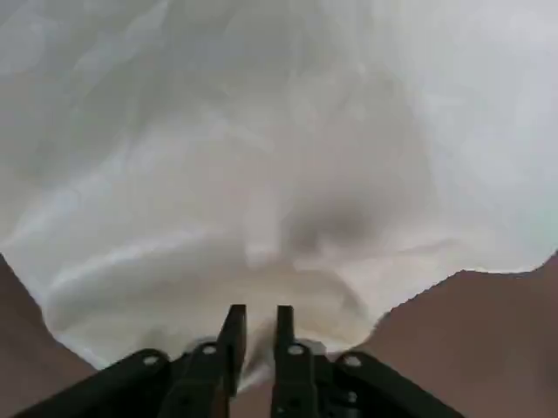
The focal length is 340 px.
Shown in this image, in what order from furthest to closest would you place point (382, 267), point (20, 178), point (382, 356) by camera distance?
point (382, 356) > point (382, 267) > point (20, 178)

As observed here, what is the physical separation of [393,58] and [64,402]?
0.22 meters

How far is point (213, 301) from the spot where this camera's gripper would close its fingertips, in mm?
60

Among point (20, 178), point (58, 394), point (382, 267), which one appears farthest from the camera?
point (382, 267)

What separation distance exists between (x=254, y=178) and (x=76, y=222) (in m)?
0.10

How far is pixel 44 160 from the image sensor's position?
0.570ft

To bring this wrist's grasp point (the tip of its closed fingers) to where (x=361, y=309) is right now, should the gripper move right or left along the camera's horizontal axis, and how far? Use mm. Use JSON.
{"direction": "right", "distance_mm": 67}

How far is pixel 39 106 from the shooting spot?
167mm

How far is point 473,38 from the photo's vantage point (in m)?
0.20

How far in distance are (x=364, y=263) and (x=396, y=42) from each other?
14.3 centimetres

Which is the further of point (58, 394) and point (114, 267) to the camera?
point (114, 267)

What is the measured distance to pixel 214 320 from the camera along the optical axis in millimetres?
201

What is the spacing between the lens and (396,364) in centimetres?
27.7

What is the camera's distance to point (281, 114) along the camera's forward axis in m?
0.20

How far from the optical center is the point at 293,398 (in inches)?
3.10

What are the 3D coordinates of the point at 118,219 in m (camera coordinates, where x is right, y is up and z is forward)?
(-0.092, -0.003, 0.190)

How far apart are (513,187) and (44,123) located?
0.30 m

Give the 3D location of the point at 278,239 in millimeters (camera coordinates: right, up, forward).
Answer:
(-1, -17, 220)

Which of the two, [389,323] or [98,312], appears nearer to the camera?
[98,312]

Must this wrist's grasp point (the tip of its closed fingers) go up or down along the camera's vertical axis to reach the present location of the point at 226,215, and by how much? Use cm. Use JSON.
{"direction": "up", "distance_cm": 5.0}

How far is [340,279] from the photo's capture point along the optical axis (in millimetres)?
238

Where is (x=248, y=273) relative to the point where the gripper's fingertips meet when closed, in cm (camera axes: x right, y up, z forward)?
(-1.2, 1.2, 6.1)

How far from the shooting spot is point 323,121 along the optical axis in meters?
0.21

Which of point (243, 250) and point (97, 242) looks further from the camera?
point (243, 250)

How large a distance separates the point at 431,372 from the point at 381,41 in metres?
0.27

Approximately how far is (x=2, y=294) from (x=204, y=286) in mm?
109

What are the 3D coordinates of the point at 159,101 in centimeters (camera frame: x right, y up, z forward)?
(-6.5, 6.1, 18.2)
